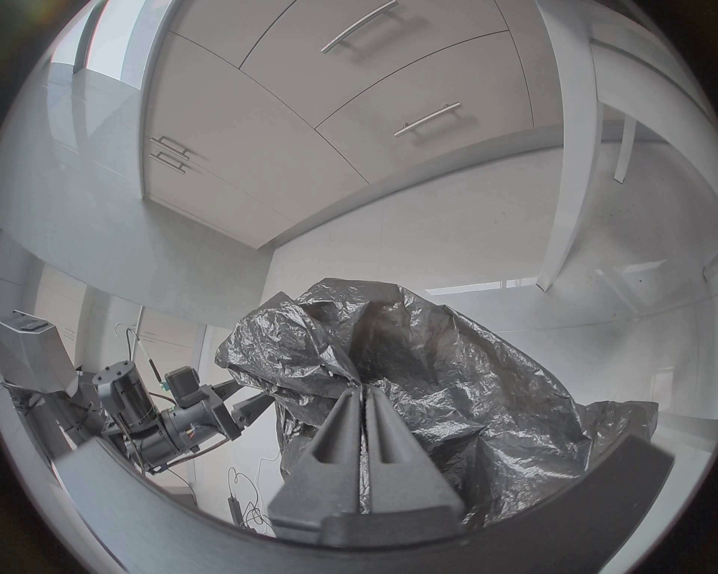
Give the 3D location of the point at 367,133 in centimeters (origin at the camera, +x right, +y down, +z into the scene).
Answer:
(2.2, -35.6, 37.6)

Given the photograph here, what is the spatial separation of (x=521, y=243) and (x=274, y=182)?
0.692 metres

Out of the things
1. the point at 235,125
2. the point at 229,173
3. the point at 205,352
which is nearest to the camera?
the point at 235,125

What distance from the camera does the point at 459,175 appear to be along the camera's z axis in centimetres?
47.3

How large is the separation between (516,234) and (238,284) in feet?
3.752

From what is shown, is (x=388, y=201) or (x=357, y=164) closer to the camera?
(x=357, y=164)

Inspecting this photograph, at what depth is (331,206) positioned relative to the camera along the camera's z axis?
720mm

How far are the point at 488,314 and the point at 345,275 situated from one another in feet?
1.422

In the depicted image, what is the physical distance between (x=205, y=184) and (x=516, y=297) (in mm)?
973

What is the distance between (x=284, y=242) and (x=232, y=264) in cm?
31.4

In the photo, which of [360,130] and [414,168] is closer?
[360,130]

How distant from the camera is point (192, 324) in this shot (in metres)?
1.726

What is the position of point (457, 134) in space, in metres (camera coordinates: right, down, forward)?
(0.222, -0.344, 0.336)

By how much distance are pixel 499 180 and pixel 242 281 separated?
3.788ft

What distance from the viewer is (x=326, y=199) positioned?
2.010 ft

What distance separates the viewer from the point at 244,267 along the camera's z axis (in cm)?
96.1

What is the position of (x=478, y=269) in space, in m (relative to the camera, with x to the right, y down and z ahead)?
(0.260, -0.040, 0.380)

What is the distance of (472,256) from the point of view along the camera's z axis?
15.55 inches

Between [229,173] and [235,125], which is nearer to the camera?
[235,125]

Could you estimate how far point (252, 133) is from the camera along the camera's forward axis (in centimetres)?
37.3

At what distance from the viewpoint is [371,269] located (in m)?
0.575

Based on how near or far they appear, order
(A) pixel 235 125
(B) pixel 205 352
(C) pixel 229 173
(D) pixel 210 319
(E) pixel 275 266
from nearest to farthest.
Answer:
1. (A) pixel 235 125
2. (C) pixel 229 173
3. (D) pixel 210 319
4. (E) pixel 275 266
5. (B) pixel 205 352

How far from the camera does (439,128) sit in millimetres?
334
